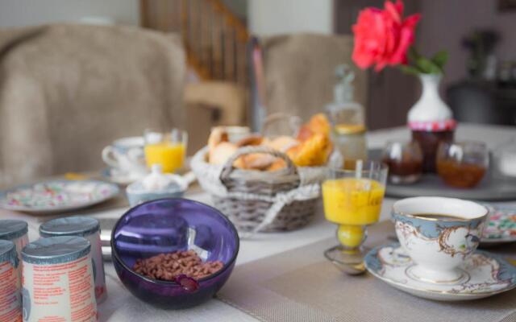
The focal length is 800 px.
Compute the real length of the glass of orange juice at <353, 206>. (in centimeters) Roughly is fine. 12 cm
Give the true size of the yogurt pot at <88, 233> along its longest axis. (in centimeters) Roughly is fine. 9 cm
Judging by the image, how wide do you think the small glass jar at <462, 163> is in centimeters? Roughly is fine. 8 cm
